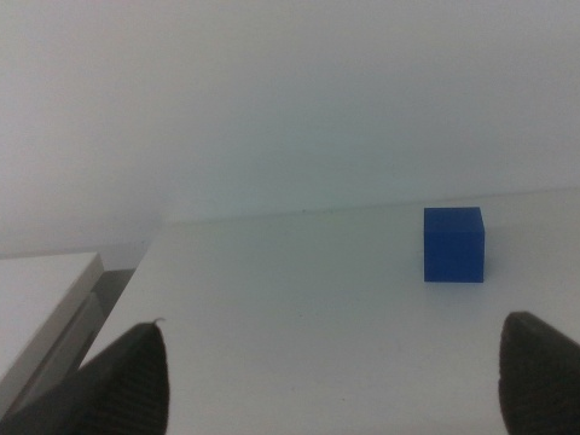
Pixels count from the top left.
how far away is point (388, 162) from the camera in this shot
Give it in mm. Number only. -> 633
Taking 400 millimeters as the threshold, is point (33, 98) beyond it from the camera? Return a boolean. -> True
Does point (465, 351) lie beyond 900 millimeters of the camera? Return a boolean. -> False
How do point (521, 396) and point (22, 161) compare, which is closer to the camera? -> point (521, 396)
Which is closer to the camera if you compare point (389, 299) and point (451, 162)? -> point (389, 299)
